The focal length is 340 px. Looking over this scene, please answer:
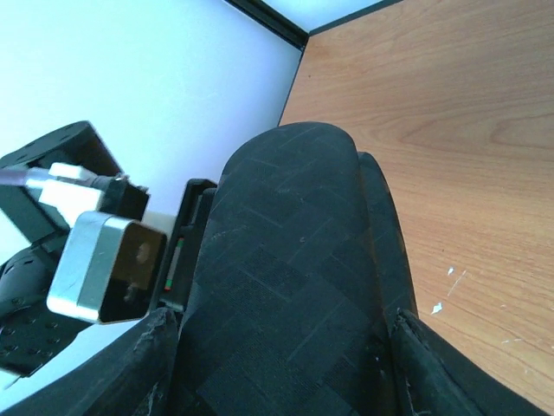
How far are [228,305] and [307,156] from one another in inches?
2.39

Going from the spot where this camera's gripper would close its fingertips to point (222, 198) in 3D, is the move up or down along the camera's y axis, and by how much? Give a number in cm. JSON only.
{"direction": "up", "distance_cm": 3.6}

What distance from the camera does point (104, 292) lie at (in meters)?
0.126

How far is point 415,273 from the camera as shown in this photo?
0.352m

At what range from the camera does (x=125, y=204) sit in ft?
0.463

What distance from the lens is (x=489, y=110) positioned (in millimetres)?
336

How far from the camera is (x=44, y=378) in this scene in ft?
2.054

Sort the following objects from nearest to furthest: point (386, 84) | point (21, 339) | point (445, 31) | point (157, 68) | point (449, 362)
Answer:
point (449, 362) → point (21, 339) → point (445, 31) → point (386, 84) → point (157, 68)

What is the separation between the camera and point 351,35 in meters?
0.562

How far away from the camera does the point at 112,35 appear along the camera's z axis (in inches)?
22.65

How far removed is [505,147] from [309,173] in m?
0.286

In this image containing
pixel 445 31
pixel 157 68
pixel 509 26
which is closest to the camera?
pixel 509 26

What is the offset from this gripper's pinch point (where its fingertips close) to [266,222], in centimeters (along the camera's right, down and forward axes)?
(-0.5, -2.8, 1.0)

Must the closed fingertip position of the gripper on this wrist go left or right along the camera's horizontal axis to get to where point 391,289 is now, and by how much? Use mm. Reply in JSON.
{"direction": "right", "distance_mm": 36}

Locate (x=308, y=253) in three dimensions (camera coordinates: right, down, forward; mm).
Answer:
(9, 13, 96)

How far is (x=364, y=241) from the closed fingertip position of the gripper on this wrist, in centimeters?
3.4

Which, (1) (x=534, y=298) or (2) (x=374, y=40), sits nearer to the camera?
(1) (x=534, y=298)

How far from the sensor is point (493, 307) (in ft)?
0.935

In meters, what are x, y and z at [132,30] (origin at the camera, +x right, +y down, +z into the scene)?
(-0.252, -0.308, 0.588)

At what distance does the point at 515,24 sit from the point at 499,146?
0.131m

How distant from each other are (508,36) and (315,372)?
406mm

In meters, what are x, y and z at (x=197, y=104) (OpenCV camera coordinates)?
(-0.156, -0.201, 0.668)

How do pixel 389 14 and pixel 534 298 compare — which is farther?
pixel 389 14

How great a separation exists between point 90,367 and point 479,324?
32.0 centimetres

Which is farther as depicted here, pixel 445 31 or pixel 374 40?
pixel 374 40

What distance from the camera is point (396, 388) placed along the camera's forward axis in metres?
0.064
